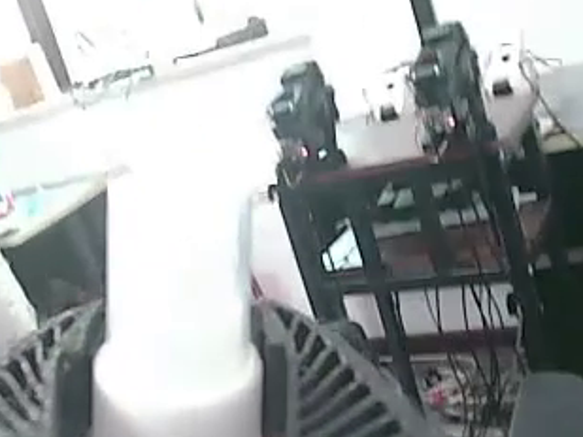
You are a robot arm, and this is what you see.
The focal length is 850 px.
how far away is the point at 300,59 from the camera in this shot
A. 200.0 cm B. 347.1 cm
A

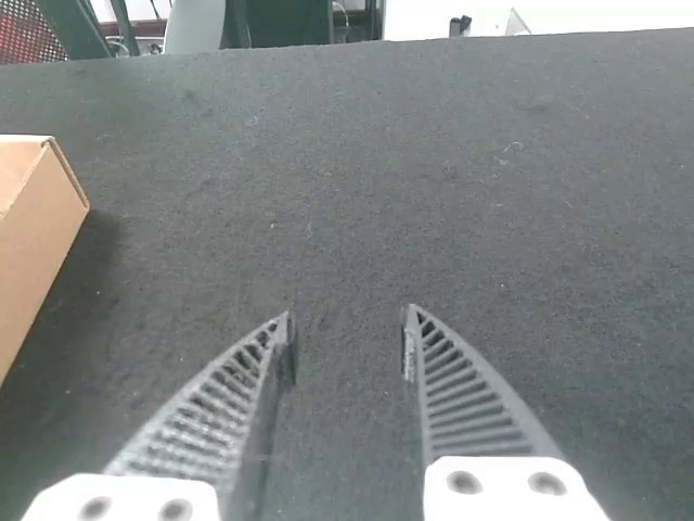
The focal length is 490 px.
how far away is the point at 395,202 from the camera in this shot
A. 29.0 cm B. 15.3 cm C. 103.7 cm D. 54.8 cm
A

